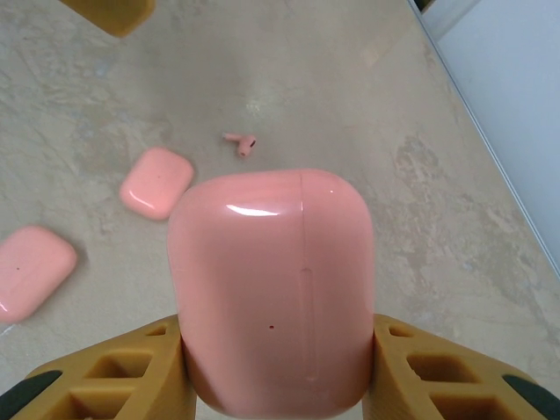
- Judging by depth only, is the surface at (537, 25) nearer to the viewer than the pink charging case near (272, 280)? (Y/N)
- N
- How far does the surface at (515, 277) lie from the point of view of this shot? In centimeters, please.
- Approximately 44.0 centimeters
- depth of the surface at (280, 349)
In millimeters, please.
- Approximately 71 millimeters
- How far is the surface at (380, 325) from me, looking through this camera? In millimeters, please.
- Approximately 85 millimeters
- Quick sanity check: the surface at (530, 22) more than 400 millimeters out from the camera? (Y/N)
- Y
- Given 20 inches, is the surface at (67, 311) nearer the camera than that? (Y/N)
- Y
